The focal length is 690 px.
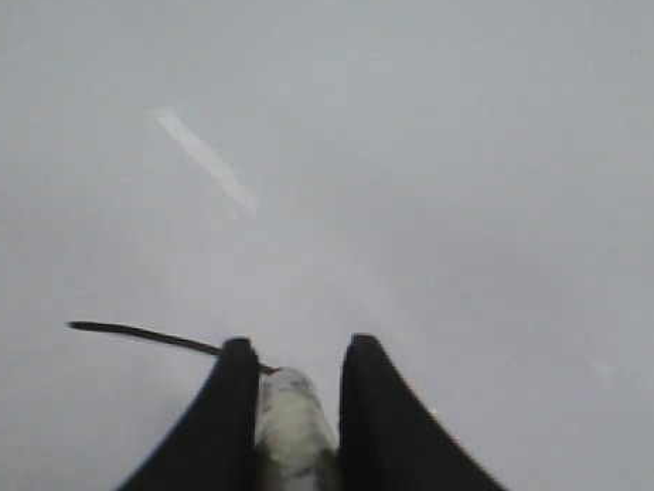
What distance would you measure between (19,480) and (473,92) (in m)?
0.180

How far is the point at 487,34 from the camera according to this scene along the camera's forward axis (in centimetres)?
20.7

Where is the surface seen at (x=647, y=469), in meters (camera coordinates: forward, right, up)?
(0.178, 0.079, -0.055)

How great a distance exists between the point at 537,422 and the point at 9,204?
0.175 meters

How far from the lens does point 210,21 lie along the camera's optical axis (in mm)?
219

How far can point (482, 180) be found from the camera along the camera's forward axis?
19.9 cm

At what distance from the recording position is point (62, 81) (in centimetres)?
23.0

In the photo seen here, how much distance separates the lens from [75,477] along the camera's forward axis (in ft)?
0.685

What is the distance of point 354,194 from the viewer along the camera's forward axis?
8.04 inches

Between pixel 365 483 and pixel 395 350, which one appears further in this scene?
pixel 395 350

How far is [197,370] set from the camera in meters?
0.204

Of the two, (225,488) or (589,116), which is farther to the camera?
(589,116)

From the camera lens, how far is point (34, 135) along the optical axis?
22.9 cm

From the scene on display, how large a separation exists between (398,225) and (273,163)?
1.68 inches

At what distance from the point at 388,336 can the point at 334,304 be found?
18 millimetres

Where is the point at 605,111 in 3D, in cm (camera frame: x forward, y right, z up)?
(19.8, 7.9, 3.8)

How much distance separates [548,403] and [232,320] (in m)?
0.089

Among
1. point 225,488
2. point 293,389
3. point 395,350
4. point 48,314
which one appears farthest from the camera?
point 48,314

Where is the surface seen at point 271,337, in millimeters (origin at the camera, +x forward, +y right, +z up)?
(202, -16, -26)

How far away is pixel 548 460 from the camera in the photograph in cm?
18.2

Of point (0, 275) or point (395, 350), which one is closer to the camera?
point (395, 350)

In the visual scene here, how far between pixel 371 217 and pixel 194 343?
64 millimetres

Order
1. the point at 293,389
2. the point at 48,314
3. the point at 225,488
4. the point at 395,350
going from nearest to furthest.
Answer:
1. the point at 225,488
2. the point at 293,389
3. the point at 395,350
4. the point at 48,314
